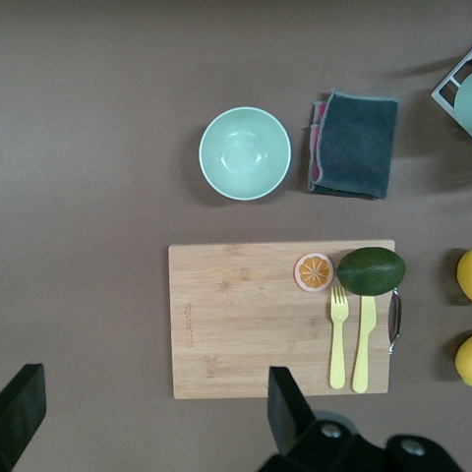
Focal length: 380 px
Question: Is the blue bowl located at (245,143) too wide to go between the gripper's fingers at their full opening of 7 cm?
Answer: yes

Question: in the photo, does the cutting board located at (243,317) have to go down or up to get to the blue bowl located at (245,143)?
Answer: up

